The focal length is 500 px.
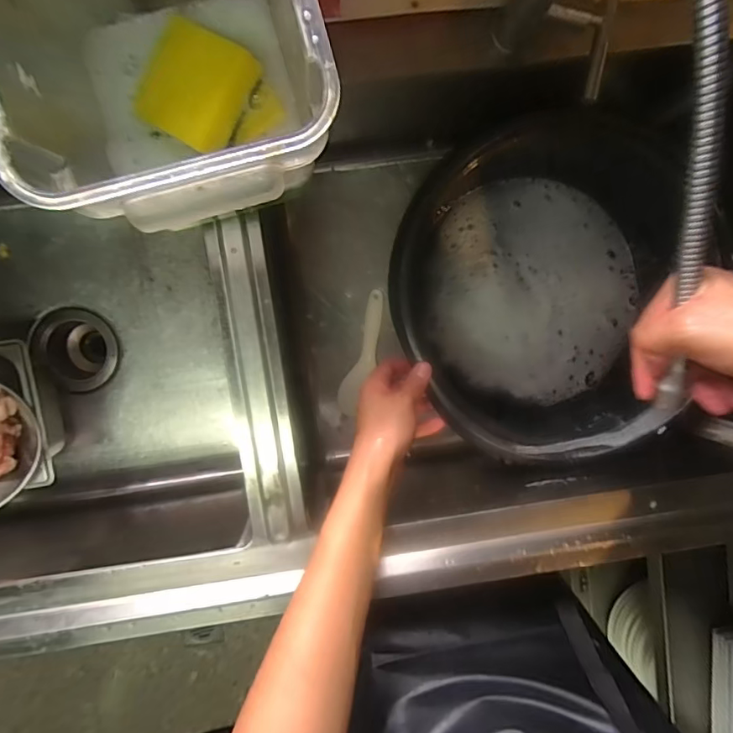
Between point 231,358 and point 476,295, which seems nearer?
point 231,358

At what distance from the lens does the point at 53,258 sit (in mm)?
658

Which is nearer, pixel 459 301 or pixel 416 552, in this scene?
pixel 416 552

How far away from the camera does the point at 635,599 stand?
1.104m

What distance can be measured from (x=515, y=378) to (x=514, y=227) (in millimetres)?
202

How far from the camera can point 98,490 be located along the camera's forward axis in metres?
0.713

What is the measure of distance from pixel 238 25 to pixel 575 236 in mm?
495

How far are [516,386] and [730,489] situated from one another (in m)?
0.269

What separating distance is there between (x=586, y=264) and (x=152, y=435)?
63.7 centimetres

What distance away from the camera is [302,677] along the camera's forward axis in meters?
0.362

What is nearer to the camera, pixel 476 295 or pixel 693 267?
pixel 693 267

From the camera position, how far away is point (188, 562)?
478 millimetres

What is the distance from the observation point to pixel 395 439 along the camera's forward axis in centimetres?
44.9

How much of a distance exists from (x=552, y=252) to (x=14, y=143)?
601mm

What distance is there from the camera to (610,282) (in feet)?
2.241

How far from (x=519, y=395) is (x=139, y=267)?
1.767 feet

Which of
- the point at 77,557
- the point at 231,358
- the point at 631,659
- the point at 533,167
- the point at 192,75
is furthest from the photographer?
the point at 631,659

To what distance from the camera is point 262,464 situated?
46.6 cm

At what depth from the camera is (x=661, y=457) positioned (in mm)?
636

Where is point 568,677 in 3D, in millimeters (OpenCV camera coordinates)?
(193, 297, 478)

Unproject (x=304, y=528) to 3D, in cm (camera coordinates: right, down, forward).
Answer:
(-5.9, 15.5, 47.9)

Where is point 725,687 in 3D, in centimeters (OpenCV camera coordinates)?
(61.4, 54.9, 85.6)

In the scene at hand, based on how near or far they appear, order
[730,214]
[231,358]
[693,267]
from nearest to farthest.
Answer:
[693,267] < [231,358] < [730,214]
